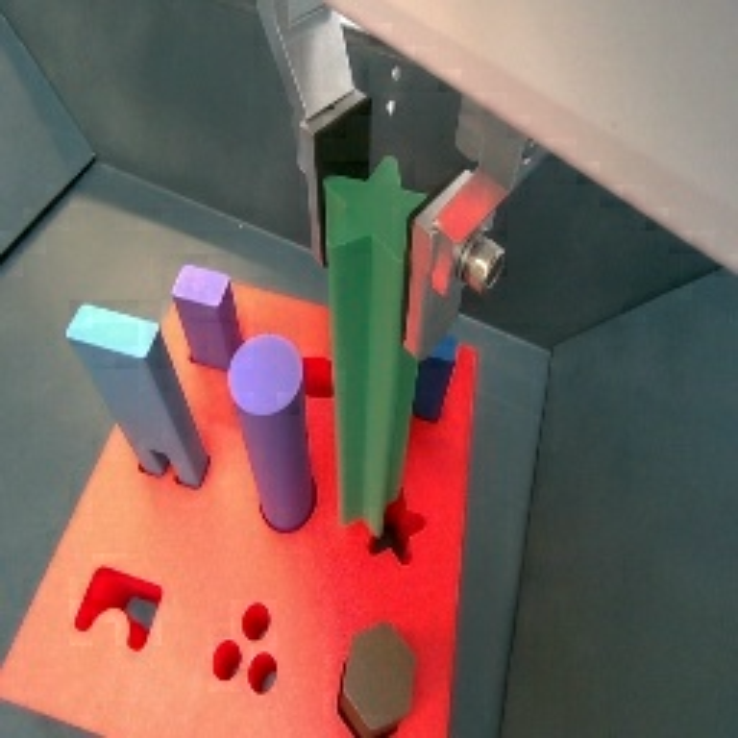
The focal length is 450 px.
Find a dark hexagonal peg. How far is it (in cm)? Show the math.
Location: (376, 681)
Endpoints: (344, 676), (413, 685)
Size in pixels = √((413 - 344)² + (685 - 676)²) = 70 px
True size ≈ 3.0 cm
Depth = focal length · true size / size in pixels = 450 · 3.0 / 70 = 19.3 cm
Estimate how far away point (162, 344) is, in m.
0.211
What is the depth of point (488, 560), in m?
0.317
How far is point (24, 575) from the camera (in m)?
0.299
